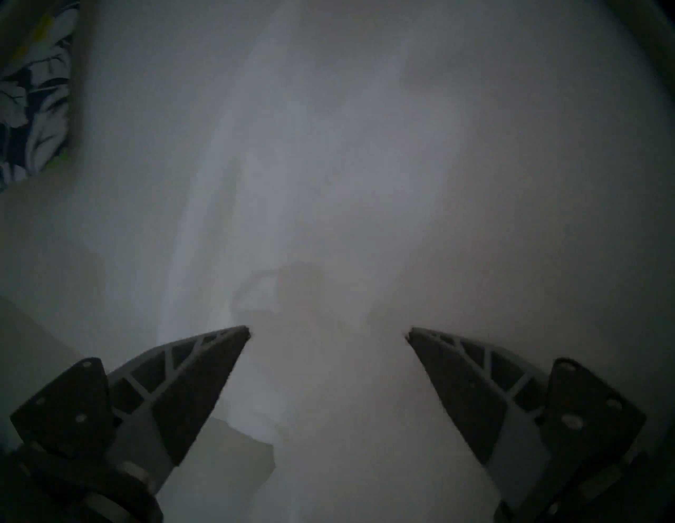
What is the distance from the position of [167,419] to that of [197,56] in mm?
362

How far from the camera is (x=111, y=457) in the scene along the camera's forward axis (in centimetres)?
4.1

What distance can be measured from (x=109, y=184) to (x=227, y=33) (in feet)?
0.85

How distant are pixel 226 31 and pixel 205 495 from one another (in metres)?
0.65

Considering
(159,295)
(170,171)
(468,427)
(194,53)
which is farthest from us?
(159,295)

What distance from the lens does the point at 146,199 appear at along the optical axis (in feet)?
1.06

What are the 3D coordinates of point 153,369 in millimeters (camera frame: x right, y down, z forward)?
(-55, 34, 71)

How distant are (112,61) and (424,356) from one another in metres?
0.48

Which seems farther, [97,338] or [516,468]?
[97,338]

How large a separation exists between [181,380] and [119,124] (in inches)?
15.34

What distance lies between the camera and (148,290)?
1.216 ft

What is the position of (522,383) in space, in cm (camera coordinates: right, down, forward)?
(5.3, 3.5, 6.3)

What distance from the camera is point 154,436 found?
0.06m

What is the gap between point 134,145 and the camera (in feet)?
0.98

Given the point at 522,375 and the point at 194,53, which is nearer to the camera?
the point at 522,375

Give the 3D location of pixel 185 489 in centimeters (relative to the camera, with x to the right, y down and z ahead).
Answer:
(-23.8, 37.2, 32.4)

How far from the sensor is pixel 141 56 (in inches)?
10.05

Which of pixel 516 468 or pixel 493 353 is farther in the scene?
pixel 493 353

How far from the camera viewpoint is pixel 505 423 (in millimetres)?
58

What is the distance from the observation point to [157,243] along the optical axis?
1.131ft

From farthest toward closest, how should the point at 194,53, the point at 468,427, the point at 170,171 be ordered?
the point at 170,171
the point at 194,53
the point at 468,427

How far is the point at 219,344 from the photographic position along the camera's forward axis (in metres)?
0.09

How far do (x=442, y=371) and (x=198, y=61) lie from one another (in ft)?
1.24
